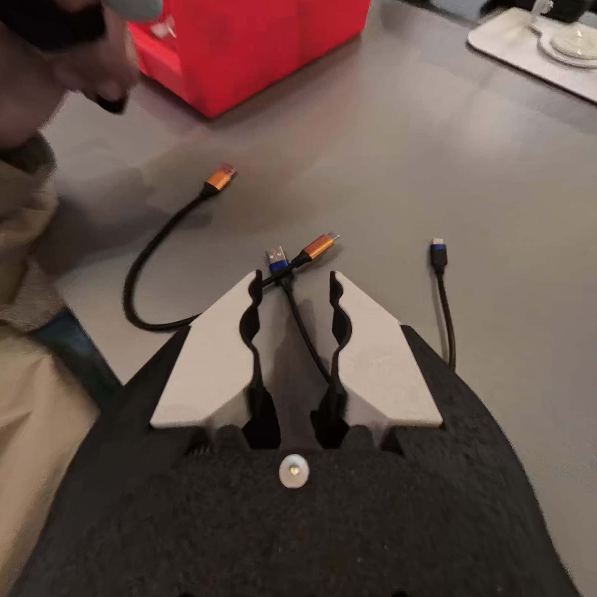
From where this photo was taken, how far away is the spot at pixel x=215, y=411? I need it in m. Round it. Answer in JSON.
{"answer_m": 0.06}
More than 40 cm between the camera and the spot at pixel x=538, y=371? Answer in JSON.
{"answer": false}
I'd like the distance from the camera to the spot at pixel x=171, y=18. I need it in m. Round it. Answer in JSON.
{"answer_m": 0.31}
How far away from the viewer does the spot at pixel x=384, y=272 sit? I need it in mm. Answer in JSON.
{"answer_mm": 191}
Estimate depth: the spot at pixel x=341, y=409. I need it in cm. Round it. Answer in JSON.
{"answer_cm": 7}
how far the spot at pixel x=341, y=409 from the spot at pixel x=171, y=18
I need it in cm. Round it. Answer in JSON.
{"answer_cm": 48}
